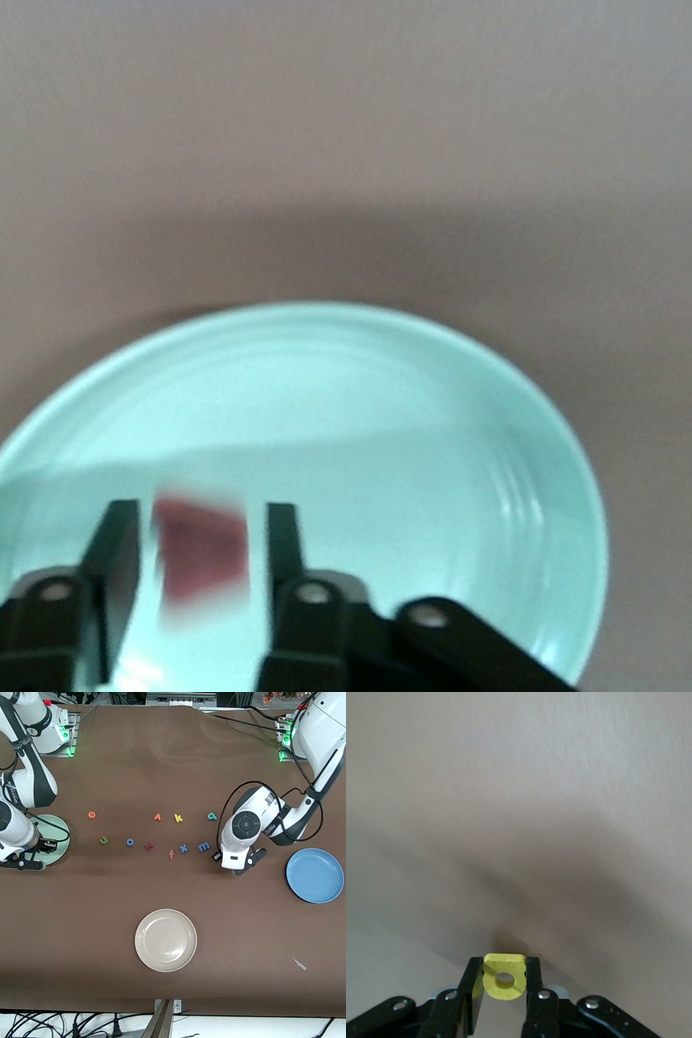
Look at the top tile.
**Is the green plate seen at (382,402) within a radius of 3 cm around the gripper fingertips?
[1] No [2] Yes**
[1]

